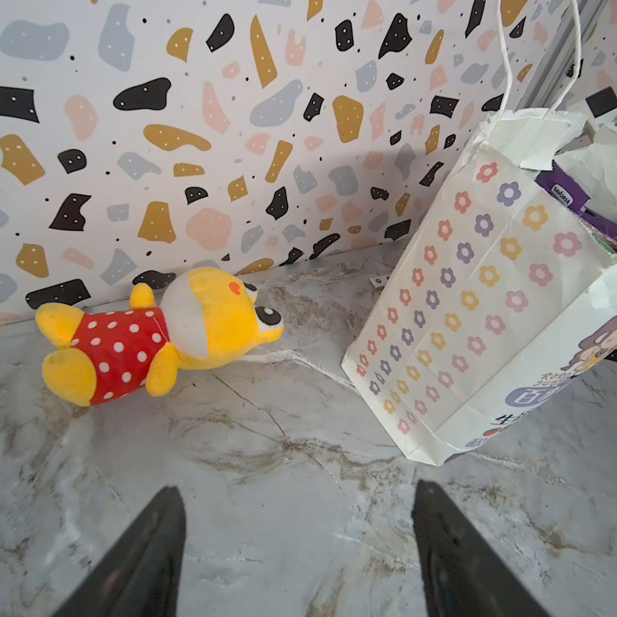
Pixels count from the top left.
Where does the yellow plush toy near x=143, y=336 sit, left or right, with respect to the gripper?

From what I can see, left.

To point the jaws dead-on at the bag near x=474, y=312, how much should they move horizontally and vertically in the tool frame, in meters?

Move 0.129 m to the right and 0.054 m down.

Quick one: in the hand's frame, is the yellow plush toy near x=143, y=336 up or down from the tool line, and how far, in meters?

The gripper should go 0.100 m down.

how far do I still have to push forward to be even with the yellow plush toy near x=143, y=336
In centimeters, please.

Something like 22.6 cm.

